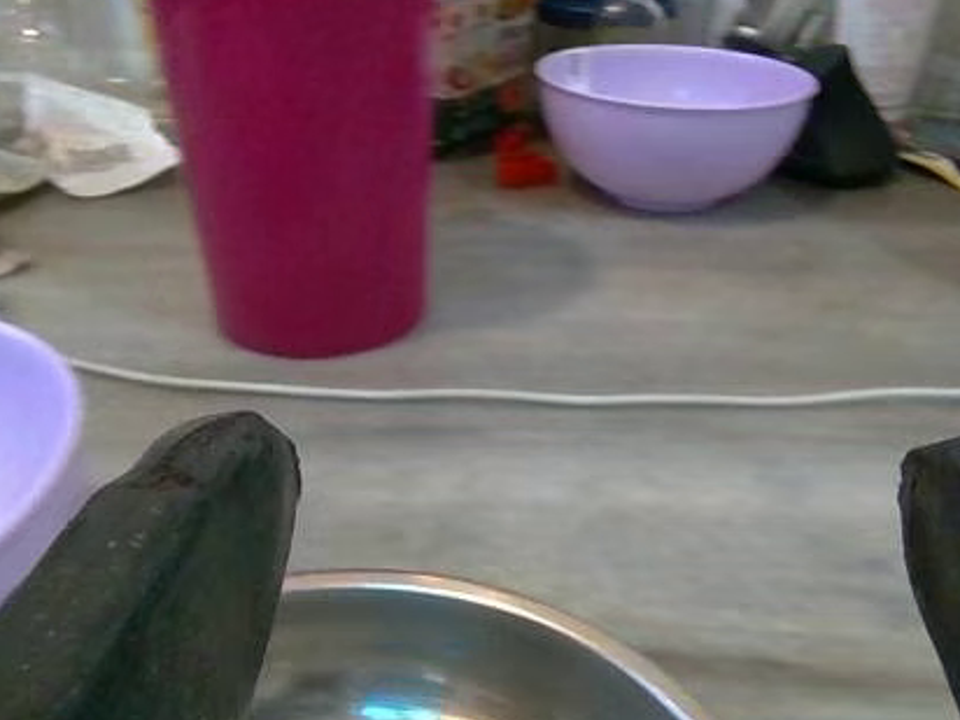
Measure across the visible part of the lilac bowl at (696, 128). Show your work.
Actual size ~ 12.2 cm
Endpoints: (551, 128), (800, 128)
Size in pixels = 800 - 551 = 249 px
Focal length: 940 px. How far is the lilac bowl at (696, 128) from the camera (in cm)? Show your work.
Distance = focal length * actual size / size in pixels = 940 * 12.2 / 249 = 46.1 cm
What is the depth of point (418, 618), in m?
0.199
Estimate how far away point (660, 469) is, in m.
0.294
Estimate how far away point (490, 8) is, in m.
0.520
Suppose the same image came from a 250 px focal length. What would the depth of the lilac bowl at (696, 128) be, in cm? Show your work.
Distance = focal length * actual size / size in pixels = 250 * 12.2 / 249 = 12.2 cm
